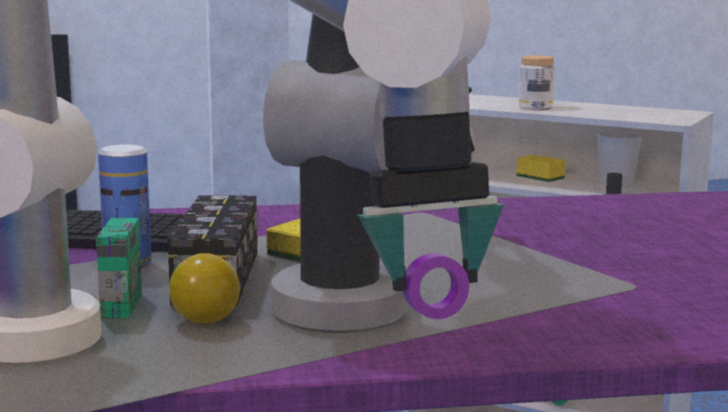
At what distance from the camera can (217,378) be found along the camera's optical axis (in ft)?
2.95

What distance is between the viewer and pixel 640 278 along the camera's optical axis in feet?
3.88

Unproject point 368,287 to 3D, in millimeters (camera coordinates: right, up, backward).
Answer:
(5, -77, -1030)

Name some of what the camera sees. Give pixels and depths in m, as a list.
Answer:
- can [126,190]: 1.176 m

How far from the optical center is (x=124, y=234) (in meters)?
1.03

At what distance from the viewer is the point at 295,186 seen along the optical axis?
185.59 inches

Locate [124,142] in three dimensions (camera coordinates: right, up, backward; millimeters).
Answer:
(-990, 265, -4465)

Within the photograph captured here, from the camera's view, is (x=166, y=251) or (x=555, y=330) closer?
(x=555, y=330)

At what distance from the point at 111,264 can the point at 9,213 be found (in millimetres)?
151

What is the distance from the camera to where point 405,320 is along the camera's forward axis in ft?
3.42

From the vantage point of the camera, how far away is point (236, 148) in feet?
11.03

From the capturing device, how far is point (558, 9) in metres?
4.87

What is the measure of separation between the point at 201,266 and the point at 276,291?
0.08 meters

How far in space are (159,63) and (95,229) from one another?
3225 mm

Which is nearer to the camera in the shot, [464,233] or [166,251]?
[464,233]

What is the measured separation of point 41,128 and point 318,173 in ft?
0.82

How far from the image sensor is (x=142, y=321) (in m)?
1.03

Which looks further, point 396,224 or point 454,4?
point 396,224
